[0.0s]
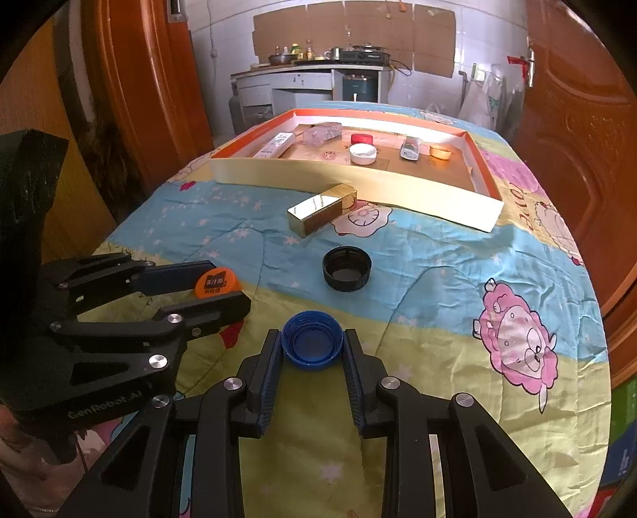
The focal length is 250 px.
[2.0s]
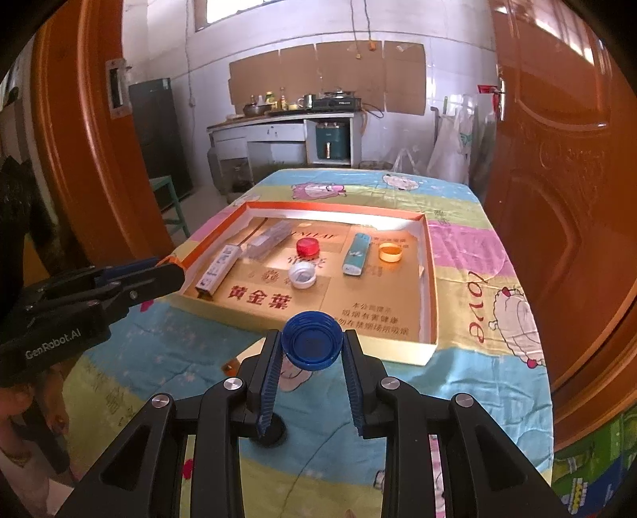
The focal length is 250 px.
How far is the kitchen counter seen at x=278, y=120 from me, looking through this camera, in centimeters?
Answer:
148cm
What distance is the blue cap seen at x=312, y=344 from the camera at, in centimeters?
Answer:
12cm
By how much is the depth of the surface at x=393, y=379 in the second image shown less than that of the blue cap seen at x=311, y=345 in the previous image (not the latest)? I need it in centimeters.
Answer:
4cm
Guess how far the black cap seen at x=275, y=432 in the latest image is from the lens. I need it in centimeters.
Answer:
15cm
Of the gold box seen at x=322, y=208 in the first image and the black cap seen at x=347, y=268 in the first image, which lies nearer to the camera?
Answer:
the black cap
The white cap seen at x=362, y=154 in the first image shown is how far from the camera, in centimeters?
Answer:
25cm
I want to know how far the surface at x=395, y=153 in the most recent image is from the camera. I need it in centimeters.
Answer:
180cm
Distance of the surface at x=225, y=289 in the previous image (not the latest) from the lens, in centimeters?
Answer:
14cm
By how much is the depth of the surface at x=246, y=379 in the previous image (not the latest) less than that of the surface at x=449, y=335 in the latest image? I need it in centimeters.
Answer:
12cm
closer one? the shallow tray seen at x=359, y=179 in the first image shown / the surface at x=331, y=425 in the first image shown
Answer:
the surface at x=331, y=425 in the first image shown
